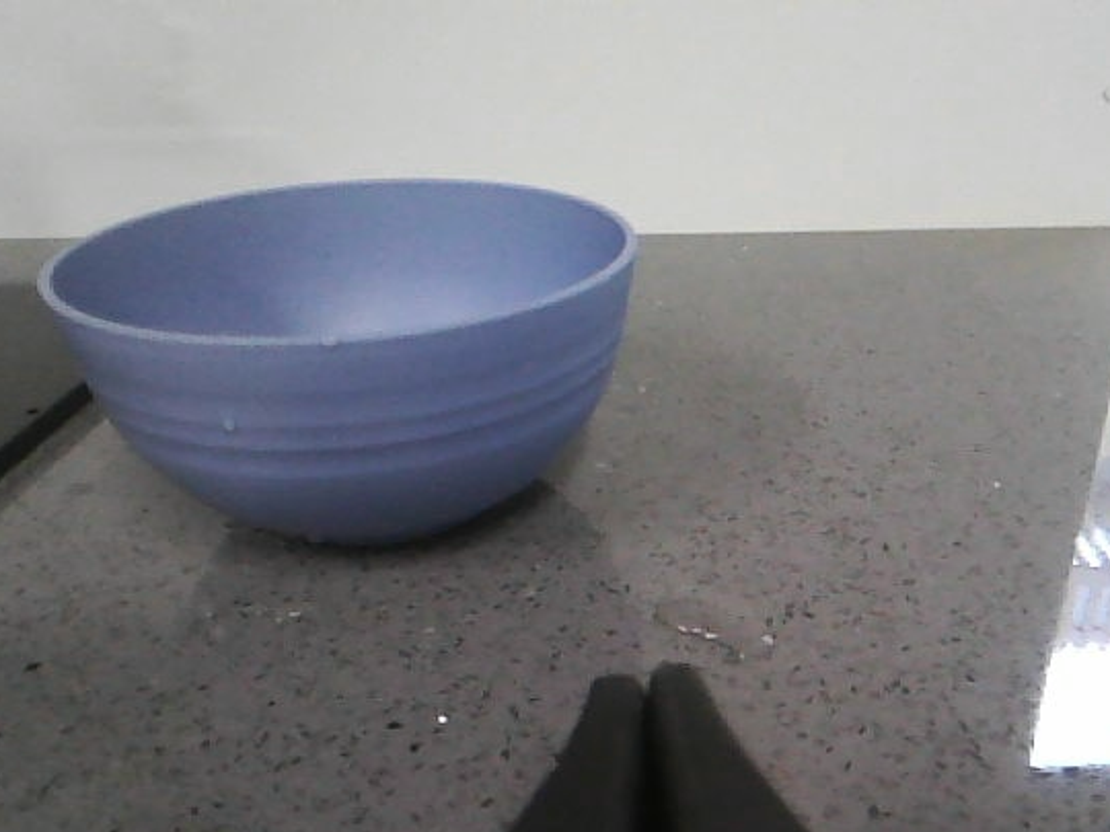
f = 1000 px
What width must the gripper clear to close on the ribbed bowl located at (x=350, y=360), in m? 0.120 meters
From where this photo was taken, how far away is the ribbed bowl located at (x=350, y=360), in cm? 19.8 centimeters
